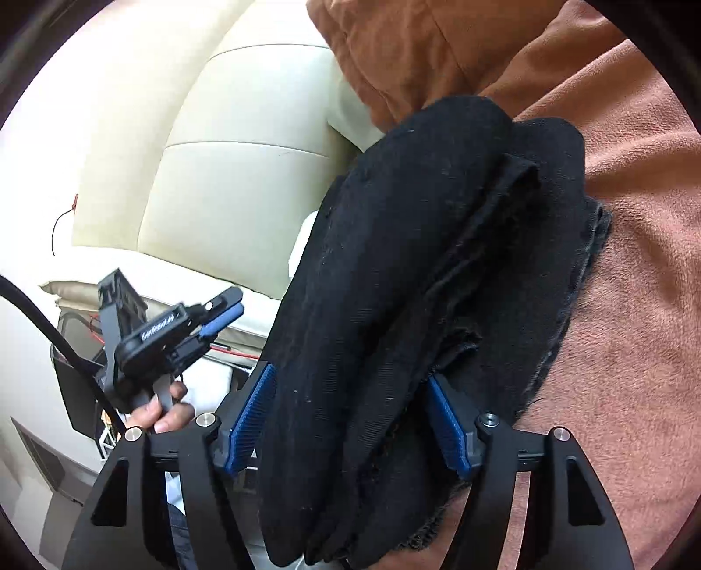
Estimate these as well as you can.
Query: Is the separation between the point at (460,271) and the camera under 50mm? Format: JSON
Result: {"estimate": false}
Query: Give the depth of the point at (484,115) relative to the camera. Use mm. Format: JSON
Result: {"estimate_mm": 78}
Query: So which is further, the point at (335,164) or the point at (481,450)? Format: JSON
Result: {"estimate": "point at (335,164)"}
Query: Estimate how far the point at (460,271) lies from the point at (335,164) in the physical scene. Use mm. Format: JSON
Result: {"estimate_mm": 515}
Query: distance from camera to the point at (434,377)? Use mm. Format: JSON
Result: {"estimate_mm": 96}
Query: From the point at (455,353), how far is the point at (434,377)? Use mm. Format: JSON
Result: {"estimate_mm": 12}
Query: What is the direct line distance between the point at (481,450) and the point at (473,328)? Use mm. Format: JSON
Result: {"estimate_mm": 49}
